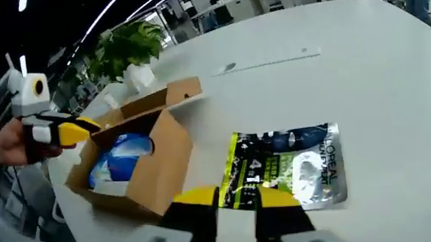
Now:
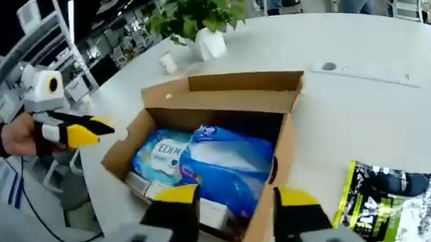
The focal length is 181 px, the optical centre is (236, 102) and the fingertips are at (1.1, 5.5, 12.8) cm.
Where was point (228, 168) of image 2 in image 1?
[132, 156]
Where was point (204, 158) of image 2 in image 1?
[119, 155]
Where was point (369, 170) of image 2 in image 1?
[252, 137]
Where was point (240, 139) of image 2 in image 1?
[140, 136]
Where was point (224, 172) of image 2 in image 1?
[129, 159]
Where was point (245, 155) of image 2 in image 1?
[142, 145]
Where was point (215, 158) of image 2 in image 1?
[125, 153]
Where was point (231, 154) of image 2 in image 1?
[134, 147]
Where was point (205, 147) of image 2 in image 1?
[120, 148]
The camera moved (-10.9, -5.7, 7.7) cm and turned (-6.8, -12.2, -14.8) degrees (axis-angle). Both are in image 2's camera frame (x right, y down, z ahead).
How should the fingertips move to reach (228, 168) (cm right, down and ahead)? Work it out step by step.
Match in image 1: (132, 156)
Lens distortion: large, but it mostly cancels out here
With the camera's turn undone = (132, 156) rotated by (6.8, 12.2, 14.8) degrees = (173, 109)
Shift in y = 109 - 168 = -59 px
Pixels from centre = 109 - 102 = 7 px
Depth = (focal length * move down - pixels from centre * move ahead) / shift = (181 * (-5.7) - 7 * 7.7) / (-59) = (-1031.7 - 53.9) / (-59) = -1085.6 / (-59) = 18.4 cm
Right of the camera ≈ -0.8 cm
Down from the camera ≈ 6.9 cm
Offset = (right, down, depth) - fingertips = (-0.8, 6.9, 18.4) - (1.1, 5.5, 12.8) = (-1.9, 1.4, 5.6) cm
Between the fingers? no
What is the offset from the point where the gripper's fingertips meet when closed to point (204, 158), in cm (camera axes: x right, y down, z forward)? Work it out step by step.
Match in image 1: (119, 155)
Lens distortion: large, but it mostly cancels out here
With the camera's turn undone = (119, 155) rotated by (6.8, 12.2, 14.8) degrees = (163, 105)
Shift in y = 105 - 158 = -53 px
Pixels from centre = 105 - 102 = 3 px
Depth = (focal length * move down - pixels from centre * move ahead) / shift = (181 * (-5.7) - 3 * 7.7) / (-53) = (-1031.7 - 23.1) / (-53) = -1054.8 / (-53) = 19.9 cm
Right of the camera ≈ -3.6 cm
Down from the camera ≈ 6.4 cm
Offset = (right, down, depth) - fingertips = (-3.6, 6.4, 19.9) - (1.1, 5.5, 12.8) = (-4.7, 0.9, 7.1) cm
Between the fingers? no
